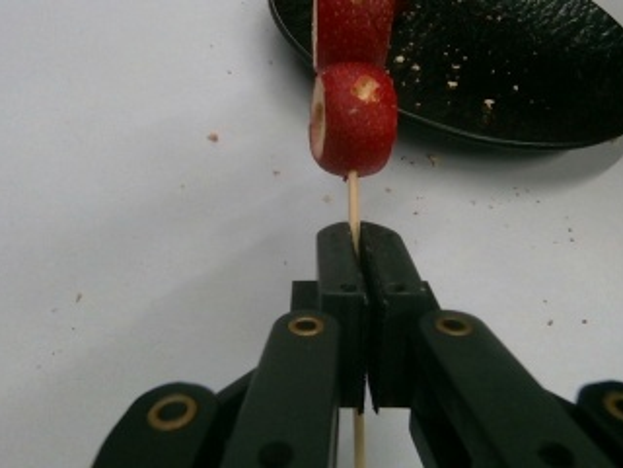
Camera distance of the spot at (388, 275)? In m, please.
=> Depth: 0.080 m.
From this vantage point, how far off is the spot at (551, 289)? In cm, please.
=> Approximately 15.8 cm.
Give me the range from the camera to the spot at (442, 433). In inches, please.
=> 2.6 in or so.
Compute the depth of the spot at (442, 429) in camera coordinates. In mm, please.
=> 66 mm, roughly.
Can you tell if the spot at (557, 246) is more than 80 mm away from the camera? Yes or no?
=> Yes.
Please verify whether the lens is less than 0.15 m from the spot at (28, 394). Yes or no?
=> Yes.
